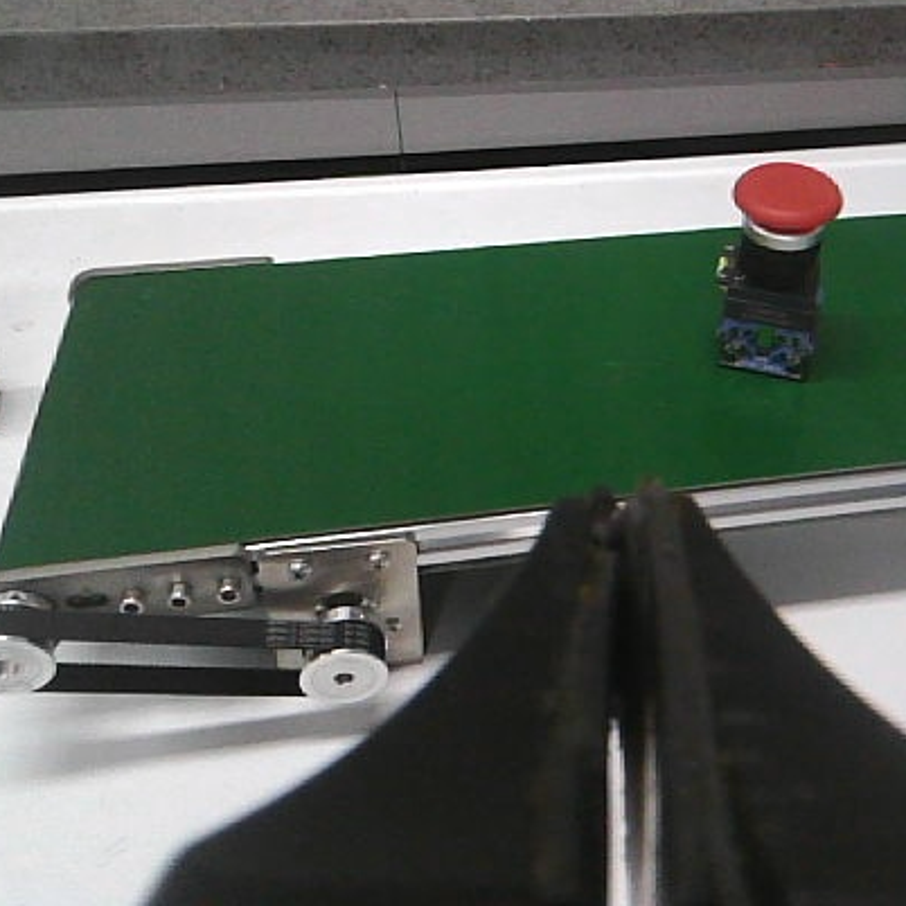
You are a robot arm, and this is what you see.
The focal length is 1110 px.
Sweeping the green conveyor closer to the red button near (x=787, y=197): fingers go on which side of the green conveyor, right or left, in the camera view? Left
Gust hitting the red button near (x=787, y=197) on its centre-facing side: would it move left or right in the photo? Right
In a horizontally flipped print of this photo, which half, left or right, should you tell a friend to check for the green conveyor? Right
